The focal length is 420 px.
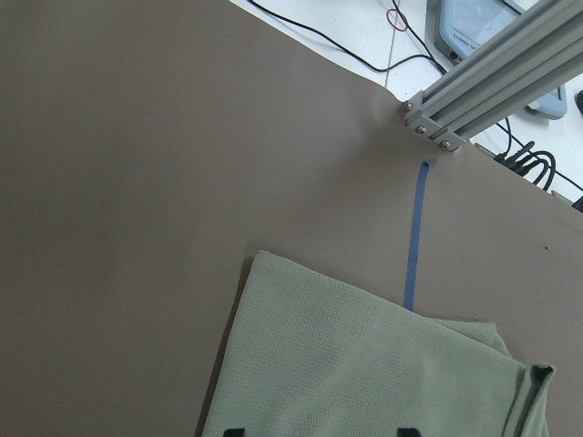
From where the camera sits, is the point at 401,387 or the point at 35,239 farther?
the point at 401,387

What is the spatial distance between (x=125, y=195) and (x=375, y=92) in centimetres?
26.5

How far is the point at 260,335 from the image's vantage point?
0.292m

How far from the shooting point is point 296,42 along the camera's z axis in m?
0.397

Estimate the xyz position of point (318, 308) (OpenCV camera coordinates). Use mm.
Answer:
(20, 66, 319)

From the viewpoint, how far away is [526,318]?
1.398ft

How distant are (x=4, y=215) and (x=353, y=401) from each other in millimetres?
259

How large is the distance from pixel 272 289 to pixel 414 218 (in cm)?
16.4

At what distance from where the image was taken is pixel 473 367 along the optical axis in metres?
0.371

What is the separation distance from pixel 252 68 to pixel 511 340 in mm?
349

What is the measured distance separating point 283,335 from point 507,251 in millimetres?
278

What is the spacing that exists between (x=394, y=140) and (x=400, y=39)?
0.314 meters

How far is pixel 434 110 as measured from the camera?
0.401 m

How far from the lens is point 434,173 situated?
42.9 cm

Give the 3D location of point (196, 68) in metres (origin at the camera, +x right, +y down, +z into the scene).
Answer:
(-0.076, -0.121, 0.337)

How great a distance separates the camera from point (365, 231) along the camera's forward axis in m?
0.365

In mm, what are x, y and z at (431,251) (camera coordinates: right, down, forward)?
(129, 29, 394)

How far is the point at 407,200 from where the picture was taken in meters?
0.400

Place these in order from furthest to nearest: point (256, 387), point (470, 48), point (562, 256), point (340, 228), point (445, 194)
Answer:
point (470, 48)
point (562, 256)
point (445, 194)
point (340, 228)
point (256, 387)

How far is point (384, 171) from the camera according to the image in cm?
39.8

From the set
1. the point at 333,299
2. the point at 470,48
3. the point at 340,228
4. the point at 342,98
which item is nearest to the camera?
the point at 333,299

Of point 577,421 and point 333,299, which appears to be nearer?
point 333,299

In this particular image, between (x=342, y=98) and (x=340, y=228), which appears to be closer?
(x=340, y=228)
